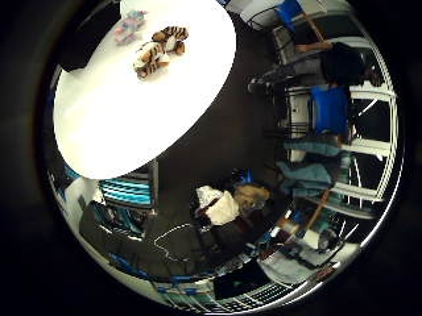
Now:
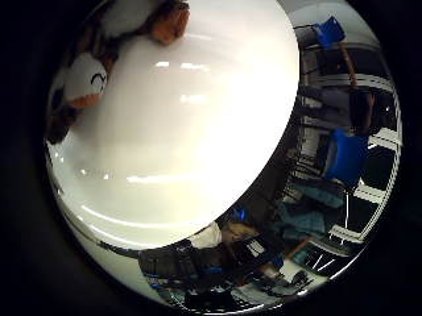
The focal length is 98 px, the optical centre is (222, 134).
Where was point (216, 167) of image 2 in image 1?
[201, 85]
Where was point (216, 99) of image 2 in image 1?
[197, 67]
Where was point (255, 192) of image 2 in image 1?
[259, 164]
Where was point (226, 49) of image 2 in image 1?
[197, 53]
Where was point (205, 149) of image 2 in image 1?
[196, 79]
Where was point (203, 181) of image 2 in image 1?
[197, 89]
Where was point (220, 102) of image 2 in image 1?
[198, 67]
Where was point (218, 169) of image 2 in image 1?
[201, 85]
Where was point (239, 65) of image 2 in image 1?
[202, 57]
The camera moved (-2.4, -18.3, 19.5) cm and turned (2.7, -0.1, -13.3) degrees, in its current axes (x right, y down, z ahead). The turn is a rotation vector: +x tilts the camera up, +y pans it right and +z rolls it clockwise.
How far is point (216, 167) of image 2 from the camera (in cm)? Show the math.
Match in image 1: (201, 85)
Lens distortion: too large to triangulate
Depth by eye ≈ 9.3 cm
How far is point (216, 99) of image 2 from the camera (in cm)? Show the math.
Match in image 1: (197, 67)
Lens distortion: too large to triangulate
Depth by eye ≈ 8.3 cm
